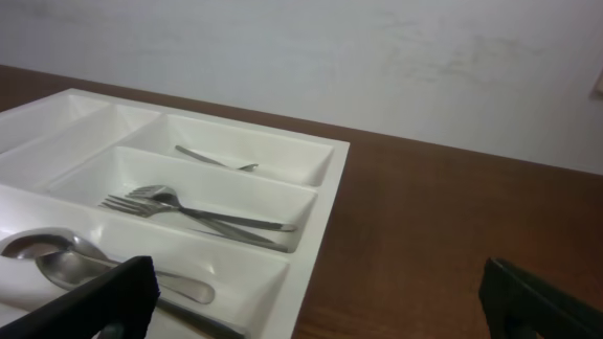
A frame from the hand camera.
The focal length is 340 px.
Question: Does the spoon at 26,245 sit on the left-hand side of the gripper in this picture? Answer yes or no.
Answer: Yes.

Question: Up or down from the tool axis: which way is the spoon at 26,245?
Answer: Move down.

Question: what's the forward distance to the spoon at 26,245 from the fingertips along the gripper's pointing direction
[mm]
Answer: I'd say 150 mm.

